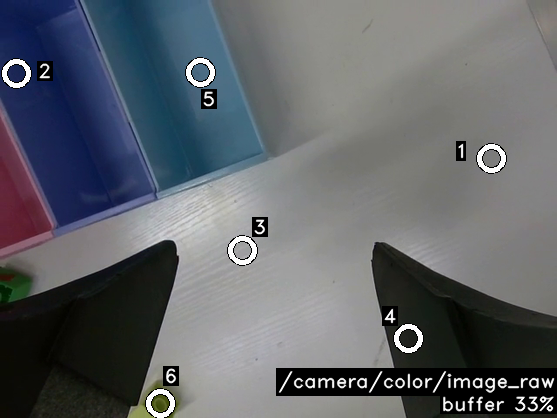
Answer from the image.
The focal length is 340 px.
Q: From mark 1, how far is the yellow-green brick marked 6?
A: 352 millimetres
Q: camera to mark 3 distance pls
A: 292 millimetres
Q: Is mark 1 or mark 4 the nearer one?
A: Mark 4
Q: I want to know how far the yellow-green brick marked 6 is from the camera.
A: 302 millimetres
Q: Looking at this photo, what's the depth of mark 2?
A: 233 millimetres
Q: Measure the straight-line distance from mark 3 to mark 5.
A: 149 millimetres
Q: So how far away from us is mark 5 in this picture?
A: 271 millimetres
